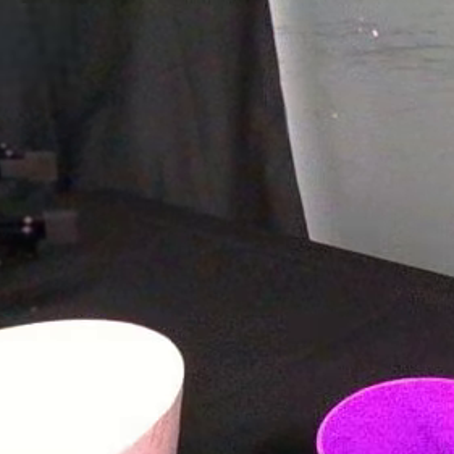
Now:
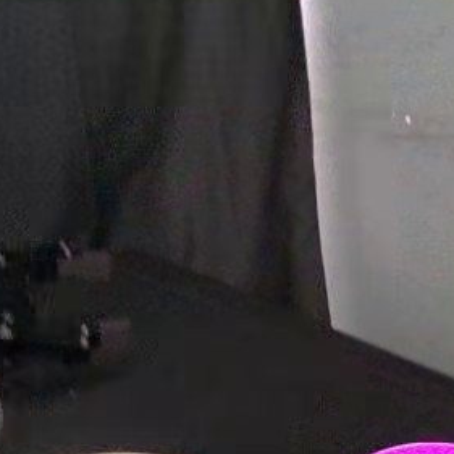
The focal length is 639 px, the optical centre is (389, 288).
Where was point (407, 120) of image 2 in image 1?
[374, 33]
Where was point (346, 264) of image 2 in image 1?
[324, 195]
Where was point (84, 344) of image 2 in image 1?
[27, 232]
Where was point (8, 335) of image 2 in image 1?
out of view
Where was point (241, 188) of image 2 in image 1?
[209, 121]
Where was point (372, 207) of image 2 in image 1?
[345, 132]
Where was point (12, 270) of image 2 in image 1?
out of view
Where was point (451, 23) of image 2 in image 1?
out of view
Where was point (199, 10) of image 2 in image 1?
out of view
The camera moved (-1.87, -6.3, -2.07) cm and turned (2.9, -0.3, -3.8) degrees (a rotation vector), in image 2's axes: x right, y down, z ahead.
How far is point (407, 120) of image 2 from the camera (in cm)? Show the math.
Same point in image 1: (374, 33)
Lens distortion: small
Corrected for the turn = (374, 33) rotated by (-2.9, 0.3, 3.8) degrees = (393, 69)
Shift in y = 69 − 120 = -51 px
Pixels from centre = 69 − 288 = -219 px
Depth = (focal length × move down − pixels from centre × move ahead) ÷ shift = (639 × (-6.3) − (-219) × (-2.07)) ÷ (-51) = (-4025.7 − 453.33) ÷ (-51) = -4479.03 ÷ (-51) = 87.8 cm
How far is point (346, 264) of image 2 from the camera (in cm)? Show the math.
Same point in image 1: (324, 195)
Lens distortion: small
Corrected for the turn = (324, 195) rotated by (-2.9, 0.3, 3.8) degrees = (333, 224)
Shift in y = 224 − 264 = -40 px
Pixels from centre = 224 − 288 = -64 px
Depth = (focal length × move down − pixels from centre × move ahead) ÷ shift = (639 × (-6.3) − (-64) × (-2.07)) ÷ (-40) = (-4025.7 − 132.48) ÷ (-40) = -4158.18 ÷ (-40) = 104.0 cm
